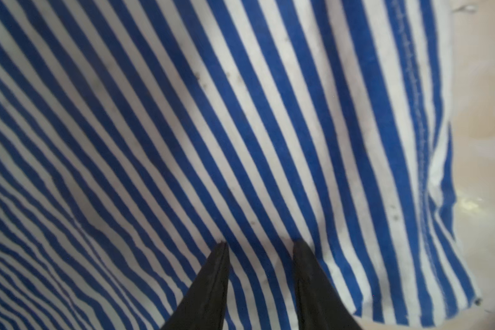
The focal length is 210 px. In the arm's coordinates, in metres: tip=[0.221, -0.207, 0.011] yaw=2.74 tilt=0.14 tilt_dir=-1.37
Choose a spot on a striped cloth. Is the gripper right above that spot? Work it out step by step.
Striped cloth: at (187, 102)
Going straight down, the gripper lands at: (257, 253)
Gap right in the picture ≈ -0.025 m
Gap up in the picture ≈ 0.066 m
Picture right, in the arm's axes = (cos(yaw), sin(yaw)) = (cos(2.74), sin(2.74)) = (-0.920, 0.391)
Picture up, in the arm's axes = (-sin(yaw), cos(yaw)) = (-0.391, -0.920)
Move = gap right × picture right + gap up × picture up = -0.025 × (-0.920, 0.391) + 0.066 × (-0.391, -0.920) = (-0.003, -0.070) m
New position = tip + move = (0.221, -0.207) + (-0.003, -0.070) = (0.218, -0.277) m
Length of the move = √((-0.003)² + (-0.070)²) = 0.070 m
Lined up (within 0.02 m)? 0.070 ≥ 0.02, so no
